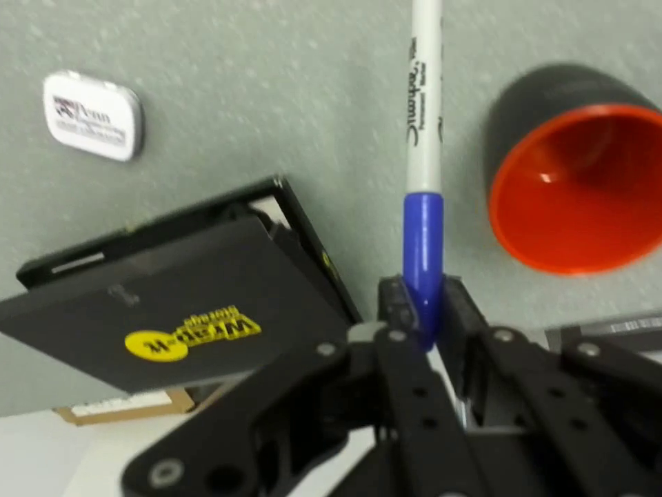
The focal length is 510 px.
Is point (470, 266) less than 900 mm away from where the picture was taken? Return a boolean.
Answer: True
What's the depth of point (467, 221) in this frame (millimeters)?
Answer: 355 mm
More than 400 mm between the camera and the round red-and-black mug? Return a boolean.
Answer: False
